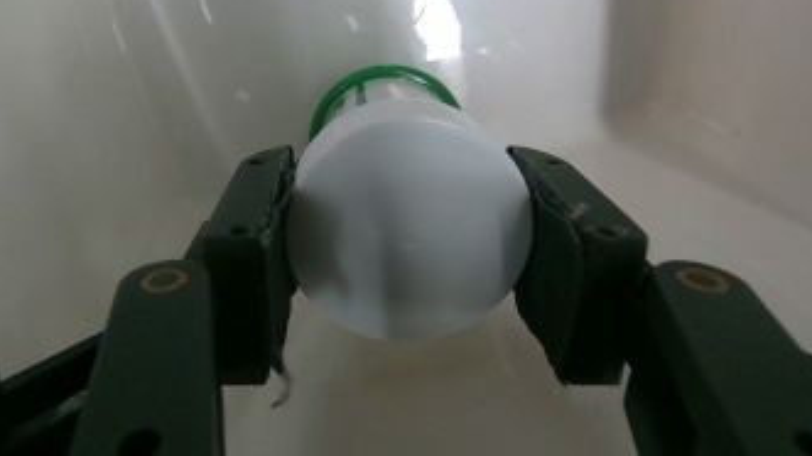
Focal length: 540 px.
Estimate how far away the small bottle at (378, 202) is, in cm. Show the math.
Actual span ≈ 3.8 cm
Edge pixels: (293, 202), (531, 202)
Span in the image = 531 - 293 = 238 px
Distance = focal length × actual span / span in the image = 540 × 3.8 / 238 = 8.6 cm
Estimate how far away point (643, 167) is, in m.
0.15
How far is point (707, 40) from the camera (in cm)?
15.0
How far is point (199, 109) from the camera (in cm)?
15.1
